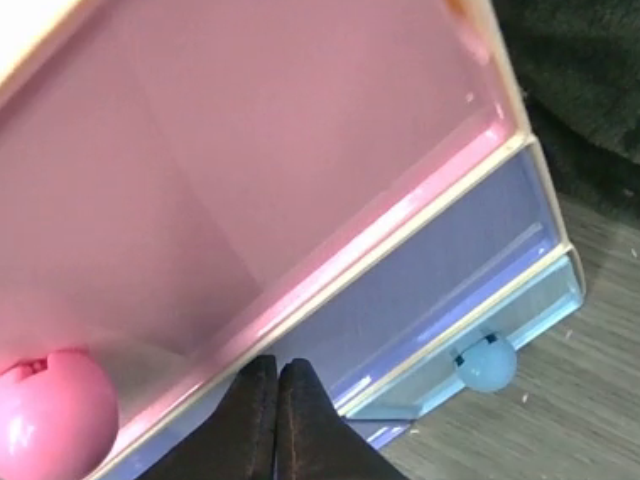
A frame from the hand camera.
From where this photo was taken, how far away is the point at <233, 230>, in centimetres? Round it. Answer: 10cm
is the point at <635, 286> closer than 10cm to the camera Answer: no
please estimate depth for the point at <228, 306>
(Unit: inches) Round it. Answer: 4in
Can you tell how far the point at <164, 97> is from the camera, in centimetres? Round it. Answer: 7cm
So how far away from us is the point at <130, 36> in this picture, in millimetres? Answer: 67mm
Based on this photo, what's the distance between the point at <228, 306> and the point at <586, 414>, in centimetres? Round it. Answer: 18cm
